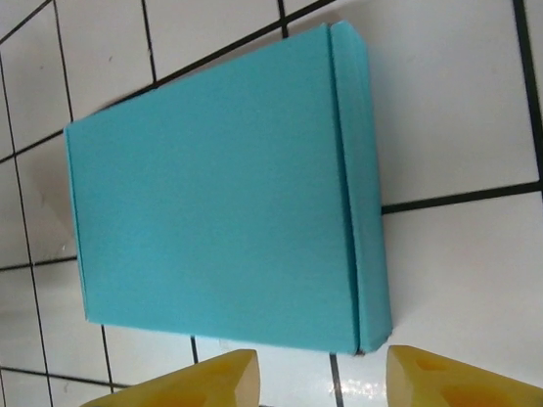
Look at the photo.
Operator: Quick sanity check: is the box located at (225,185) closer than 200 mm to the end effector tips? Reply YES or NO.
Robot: YES
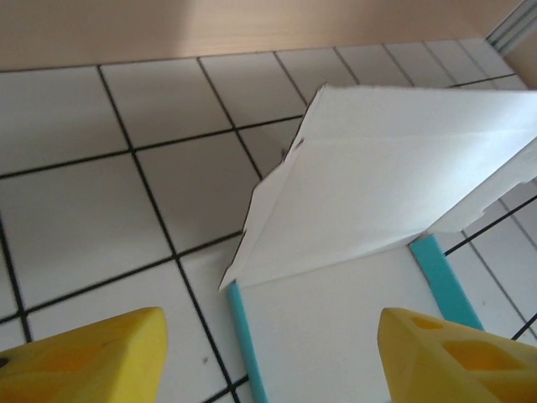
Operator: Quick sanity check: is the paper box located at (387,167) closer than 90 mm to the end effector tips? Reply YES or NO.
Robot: NO
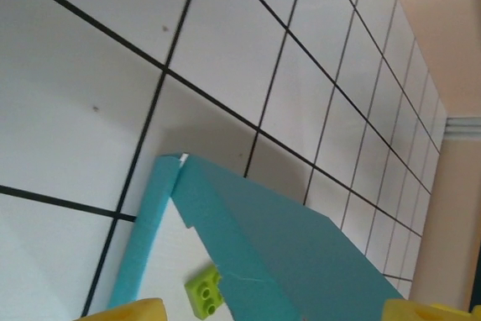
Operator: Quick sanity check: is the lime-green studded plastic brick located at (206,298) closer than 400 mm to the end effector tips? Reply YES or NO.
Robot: YES
